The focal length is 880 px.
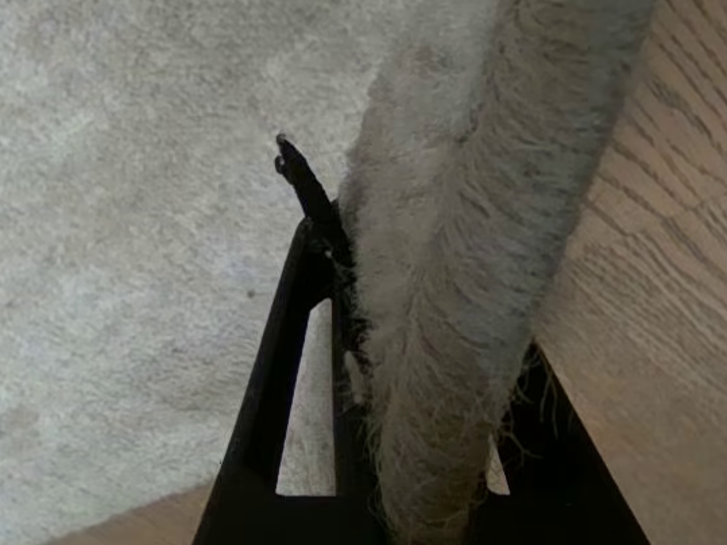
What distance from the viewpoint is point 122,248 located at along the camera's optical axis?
0.359 meters

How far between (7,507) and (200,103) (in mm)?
367

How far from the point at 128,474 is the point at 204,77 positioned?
0.987 ft

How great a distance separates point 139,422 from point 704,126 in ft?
1.020

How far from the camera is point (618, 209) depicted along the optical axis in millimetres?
355

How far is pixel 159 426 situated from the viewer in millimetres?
468

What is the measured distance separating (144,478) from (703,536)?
0.362m

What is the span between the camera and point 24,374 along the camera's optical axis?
431 mm

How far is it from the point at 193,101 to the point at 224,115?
0.012 metres

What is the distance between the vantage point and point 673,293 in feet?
1.303

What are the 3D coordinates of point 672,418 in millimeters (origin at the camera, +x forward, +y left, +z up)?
(478, -160, -77)

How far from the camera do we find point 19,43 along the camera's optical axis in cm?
28.1

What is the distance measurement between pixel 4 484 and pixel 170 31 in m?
0.358

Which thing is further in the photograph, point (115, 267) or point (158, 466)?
point (158, 466)

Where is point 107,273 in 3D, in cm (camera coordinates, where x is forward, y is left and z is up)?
(37.1, 11.1, 0.0)

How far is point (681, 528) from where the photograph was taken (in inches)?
22.93

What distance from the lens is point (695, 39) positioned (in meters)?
0.296

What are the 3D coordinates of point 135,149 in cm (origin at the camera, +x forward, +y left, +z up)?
(31.6, 8.5, 4.5)

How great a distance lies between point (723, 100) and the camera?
0.316m
